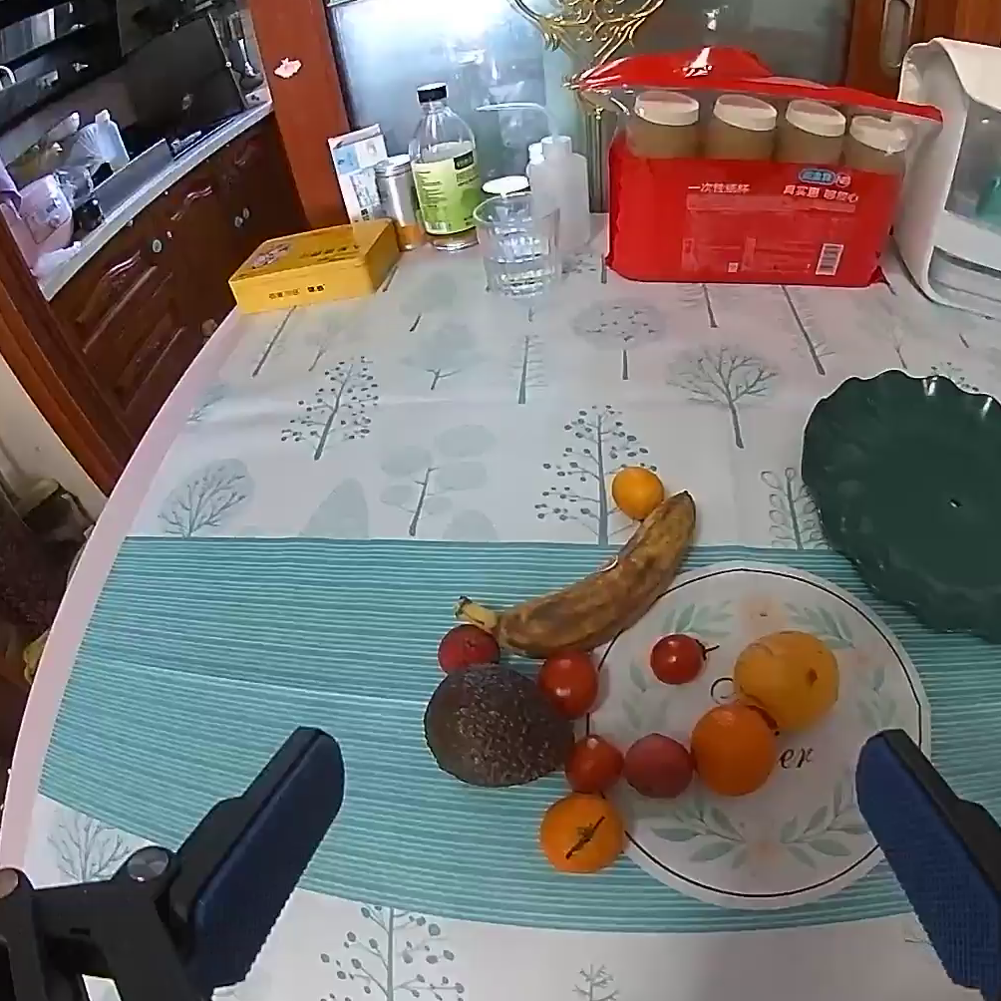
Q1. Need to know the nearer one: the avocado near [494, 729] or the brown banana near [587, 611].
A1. The avocado.

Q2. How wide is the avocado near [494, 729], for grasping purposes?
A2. 0.069 meters.

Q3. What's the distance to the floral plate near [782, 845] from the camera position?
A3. 0.280 meters.

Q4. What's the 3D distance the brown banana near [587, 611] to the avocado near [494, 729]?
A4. 0.086 meters.

